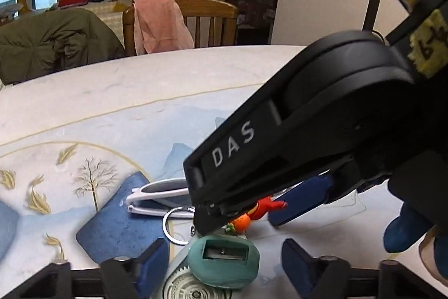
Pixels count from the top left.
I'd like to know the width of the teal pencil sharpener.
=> Roughly 3.9 centimetres.
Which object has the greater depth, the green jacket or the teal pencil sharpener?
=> The green jacket.
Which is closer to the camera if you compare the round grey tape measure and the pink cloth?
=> The round grey tape measure.
